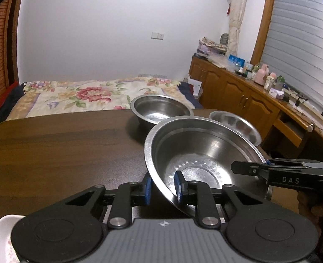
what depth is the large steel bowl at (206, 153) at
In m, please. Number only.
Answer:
0.24
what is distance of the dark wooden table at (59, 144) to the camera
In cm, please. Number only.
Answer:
24
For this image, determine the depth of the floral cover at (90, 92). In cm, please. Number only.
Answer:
105
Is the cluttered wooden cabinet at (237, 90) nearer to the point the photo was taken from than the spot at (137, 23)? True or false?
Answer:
True
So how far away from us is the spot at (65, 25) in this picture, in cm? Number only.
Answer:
132
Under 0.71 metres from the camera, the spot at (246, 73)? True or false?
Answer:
False
